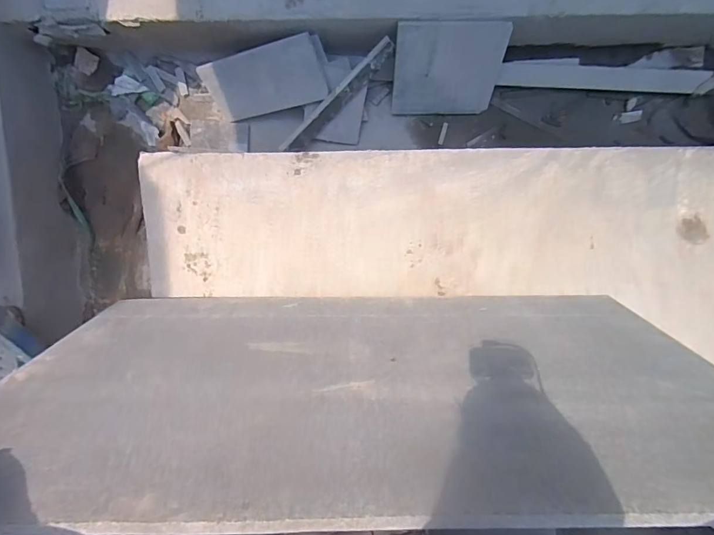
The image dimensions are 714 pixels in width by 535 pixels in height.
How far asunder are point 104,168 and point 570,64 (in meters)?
1.40

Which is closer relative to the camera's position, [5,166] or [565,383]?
[565,383]

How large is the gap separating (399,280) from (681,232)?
74.0 centimetres

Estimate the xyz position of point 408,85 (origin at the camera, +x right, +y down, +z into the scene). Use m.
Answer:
(0.142, -0.496, 1.089)

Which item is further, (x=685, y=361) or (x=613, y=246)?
(x=613, y=246)

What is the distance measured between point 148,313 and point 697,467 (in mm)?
978

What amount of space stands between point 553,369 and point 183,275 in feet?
2.95

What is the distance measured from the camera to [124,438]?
1.775 feet

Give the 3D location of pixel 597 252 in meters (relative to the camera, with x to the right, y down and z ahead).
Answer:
(0.621, -0.041, 1.038)

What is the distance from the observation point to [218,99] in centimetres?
114.3

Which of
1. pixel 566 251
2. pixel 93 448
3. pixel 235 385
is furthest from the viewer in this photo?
pixel 566 251

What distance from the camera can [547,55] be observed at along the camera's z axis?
1.12m

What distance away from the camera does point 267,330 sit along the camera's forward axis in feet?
2.67

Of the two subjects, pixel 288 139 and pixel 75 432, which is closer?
pixel 75 432

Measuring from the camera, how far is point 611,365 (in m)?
0.69

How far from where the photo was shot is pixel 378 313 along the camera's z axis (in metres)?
0.88

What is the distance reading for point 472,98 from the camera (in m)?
1.12

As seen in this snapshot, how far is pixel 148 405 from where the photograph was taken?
601mm

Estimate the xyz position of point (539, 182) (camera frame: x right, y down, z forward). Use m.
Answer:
(0.466, -0.217, 1.023)

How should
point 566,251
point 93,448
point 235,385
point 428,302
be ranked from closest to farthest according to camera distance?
point 93,448 → point 235,385 → point 428,302 → point 566,251

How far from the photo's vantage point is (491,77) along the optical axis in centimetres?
107.1

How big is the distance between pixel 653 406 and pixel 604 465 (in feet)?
0.56

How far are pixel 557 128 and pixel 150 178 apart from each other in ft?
3.78
